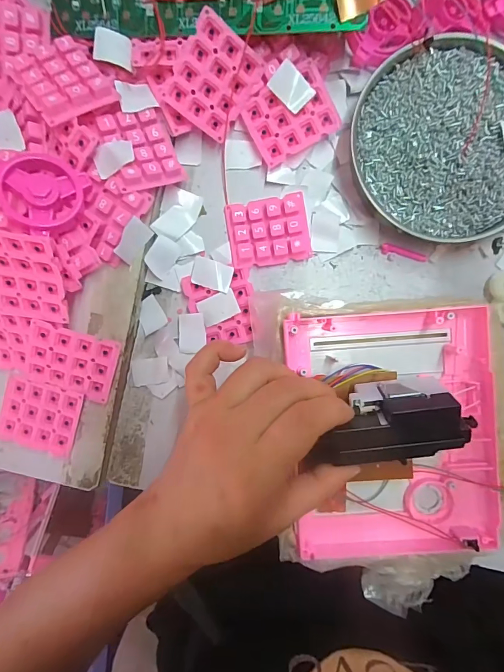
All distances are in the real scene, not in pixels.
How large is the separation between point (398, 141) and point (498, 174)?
72mm

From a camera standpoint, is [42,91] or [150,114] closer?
[42,91]

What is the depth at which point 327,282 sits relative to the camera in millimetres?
284

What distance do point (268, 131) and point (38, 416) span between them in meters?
0.269

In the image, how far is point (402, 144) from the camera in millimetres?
269

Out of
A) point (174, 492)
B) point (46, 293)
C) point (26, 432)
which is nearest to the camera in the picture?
point (174, 492)

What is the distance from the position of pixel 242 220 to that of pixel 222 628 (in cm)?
35.7

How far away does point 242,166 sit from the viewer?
0.279 metres

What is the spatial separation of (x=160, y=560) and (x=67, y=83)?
0.967ft

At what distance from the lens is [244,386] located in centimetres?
21.1

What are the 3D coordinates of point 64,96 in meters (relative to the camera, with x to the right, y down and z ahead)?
(-0.118, -0.150, 0.232)

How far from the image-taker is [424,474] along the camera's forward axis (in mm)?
256

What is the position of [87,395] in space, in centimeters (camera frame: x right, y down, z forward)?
(-12.1, 4.4, 27.1)

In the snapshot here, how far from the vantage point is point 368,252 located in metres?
0.281

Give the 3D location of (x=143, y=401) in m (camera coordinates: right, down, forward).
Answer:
(-0.086, 0.051, 0.292)

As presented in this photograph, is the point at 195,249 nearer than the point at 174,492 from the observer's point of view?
No

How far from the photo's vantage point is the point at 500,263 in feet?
0.913

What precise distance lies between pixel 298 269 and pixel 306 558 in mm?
204

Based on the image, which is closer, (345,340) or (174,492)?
(174,492)

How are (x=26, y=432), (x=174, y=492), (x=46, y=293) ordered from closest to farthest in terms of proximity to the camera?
(x=174, y=492)
(x=46, y=293)
(x=26, y=432)

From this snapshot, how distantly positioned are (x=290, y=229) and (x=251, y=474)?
0.174m

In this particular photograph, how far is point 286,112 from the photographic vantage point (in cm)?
26.3

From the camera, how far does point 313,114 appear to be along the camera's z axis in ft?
0.861
